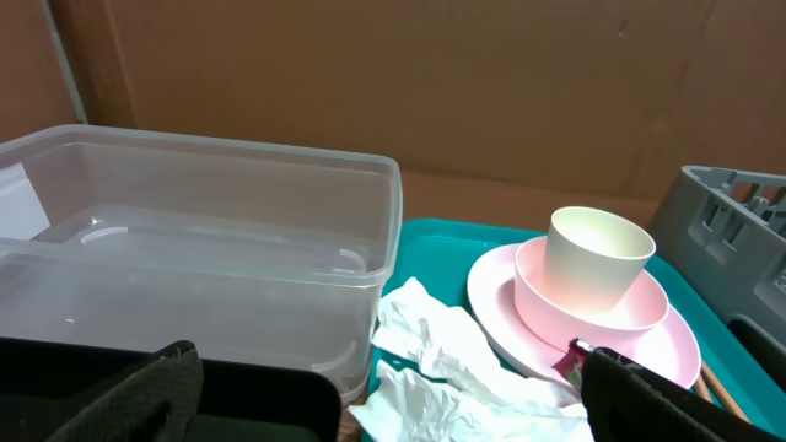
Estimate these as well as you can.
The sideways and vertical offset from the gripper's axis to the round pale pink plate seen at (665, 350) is 22.0 cm right and 16.2 cm down.
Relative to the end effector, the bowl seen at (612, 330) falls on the right.
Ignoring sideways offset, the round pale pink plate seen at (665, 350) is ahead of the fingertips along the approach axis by 17.2 cm.
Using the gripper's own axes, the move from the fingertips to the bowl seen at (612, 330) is 15.2 cm right, 11.7 cm down and 14.4 cm forward.
